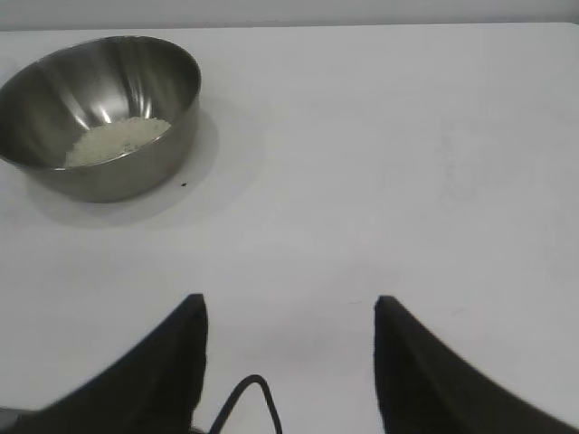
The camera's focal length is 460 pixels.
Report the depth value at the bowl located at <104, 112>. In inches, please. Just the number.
19.1

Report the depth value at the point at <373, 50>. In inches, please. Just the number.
23.0

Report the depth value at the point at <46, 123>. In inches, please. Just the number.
17.8

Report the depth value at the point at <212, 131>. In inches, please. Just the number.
19.7

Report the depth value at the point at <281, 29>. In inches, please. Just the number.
25.1

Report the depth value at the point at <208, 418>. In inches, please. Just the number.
11.9

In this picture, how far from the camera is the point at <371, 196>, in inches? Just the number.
16.5

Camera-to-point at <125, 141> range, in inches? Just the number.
18.7

